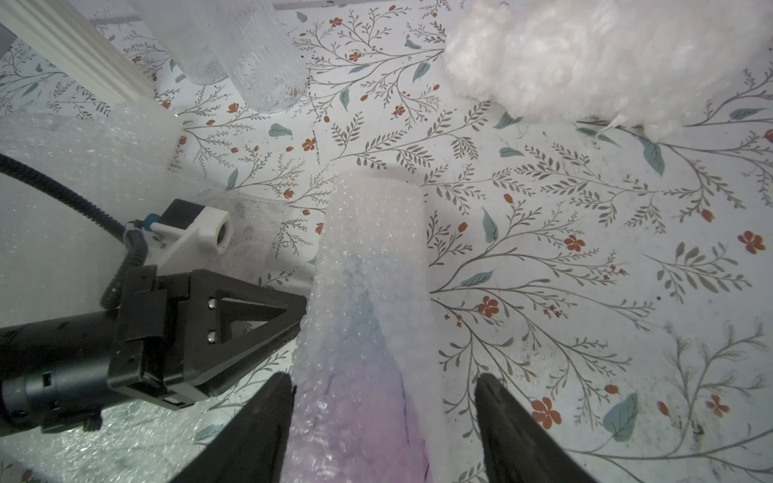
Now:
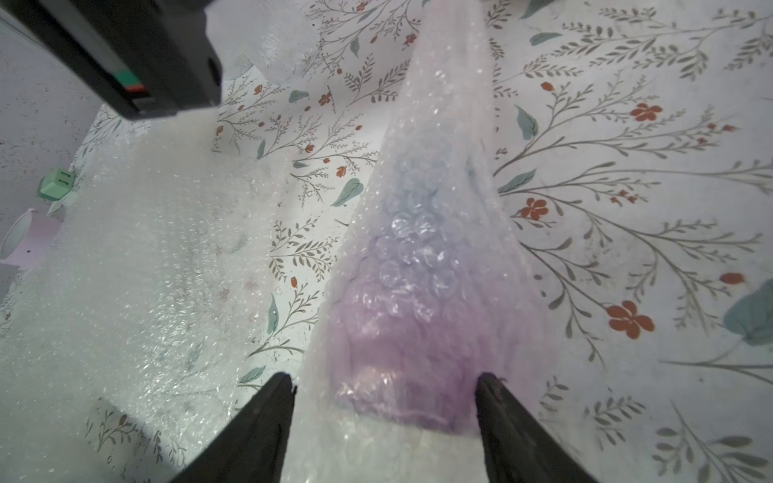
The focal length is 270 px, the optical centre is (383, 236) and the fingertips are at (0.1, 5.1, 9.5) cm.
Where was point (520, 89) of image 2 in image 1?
[488, 194]
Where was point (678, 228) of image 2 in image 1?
[584, 343]
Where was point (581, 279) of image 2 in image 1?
[517, 375]
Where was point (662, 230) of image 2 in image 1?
[574, 344]
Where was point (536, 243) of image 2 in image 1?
[487, 338]
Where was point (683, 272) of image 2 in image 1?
[583, 379]
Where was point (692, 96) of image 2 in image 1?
[604, 239]
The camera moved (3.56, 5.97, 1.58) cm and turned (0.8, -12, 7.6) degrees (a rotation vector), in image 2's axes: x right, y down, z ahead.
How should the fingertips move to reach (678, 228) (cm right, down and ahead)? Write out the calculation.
In image 1: (584, 343)
Lens distortion: small, but non-square pixels can throw off triangulation
Estimated depth ≈ 15.2 cm
Right of the camera = (x - centre x) × depth / focal length = (678 - 383) × 15.2 / 270 = 16.6 cm
Down from the camera = (y - centre y) × depth / focal length = (228 - 236) × 15.2 / 270 = -0.5 cm
From the fingertips = (right, down, depth) - fingertips = (16.6, -0.5, 15.2) - (0.1, 5.1, 9.5) = (16.5, -5.6, 5.7) cm
Between the fingers? no
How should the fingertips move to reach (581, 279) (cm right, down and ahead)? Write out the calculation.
In image 1: (517, 375)
Lens distortion: small, but non-square pixels can throw off triangulation
Estimated depth ≈ 16.1 cm
Right of the camera ≈ 11.9 cm
Down from the camera ≈ 2.4 cm
From the fingertips = (right, down, depth) - fingertips = (11.9, 2.4, 16.1) - (0.1, 5.1, 9.5) = (11.8, -2.7, 6.6) cm
Between the fingers? no
